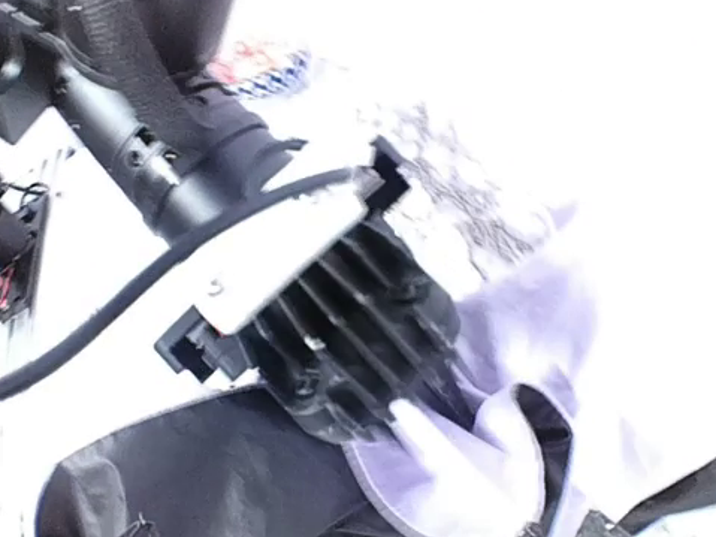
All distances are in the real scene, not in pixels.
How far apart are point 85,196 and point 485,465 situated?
563mm

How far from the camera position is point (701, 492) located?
0.676 ft

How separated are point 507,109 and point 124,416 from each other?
15.64 inches

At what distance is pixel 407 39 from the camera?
1.794ft

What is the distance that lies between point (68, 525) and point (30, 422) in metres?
0.30

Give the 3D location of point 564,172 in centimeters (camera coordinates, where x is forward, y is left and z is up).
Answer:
(36.1, -15.4, 7.3)

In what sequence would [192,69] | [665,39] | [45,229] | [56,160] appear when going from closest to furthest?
[192,69], [665,39], [45,229], [56,160]

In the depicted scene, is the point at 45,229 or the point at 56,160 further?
the point at 56,160

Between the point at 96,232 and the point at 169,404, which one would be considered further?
the point at 96,232

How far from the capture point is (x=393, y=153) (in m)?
0.17

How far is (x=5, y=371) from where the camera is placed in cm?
41.9

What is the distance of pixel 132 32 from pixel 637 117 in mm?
396

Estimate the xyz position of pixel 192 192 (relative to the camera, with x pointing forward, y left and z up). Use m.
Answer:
(0.161, 0.054, 0.025)

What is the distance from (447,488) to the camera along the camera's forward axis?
0.15 metres

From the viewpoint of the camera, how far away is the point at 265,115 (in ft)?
1.73

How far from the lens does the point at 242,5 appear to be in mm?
631

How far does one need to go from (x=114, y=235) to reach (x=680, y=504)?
52.0 cm

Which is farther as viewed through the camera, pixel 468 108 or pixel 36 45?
pixel 468 108

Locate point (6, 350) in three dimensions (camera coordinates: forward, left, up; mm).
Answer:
(435, 357, -79)

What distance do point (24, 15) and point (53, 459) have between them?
0.34m

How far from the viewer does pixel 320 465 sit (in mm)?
165

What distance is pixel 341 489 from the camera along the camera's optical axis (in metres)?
0.16

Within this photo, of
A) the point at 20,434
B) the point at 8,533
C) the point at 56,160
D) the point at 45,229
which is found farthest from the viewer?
the point at 56,160
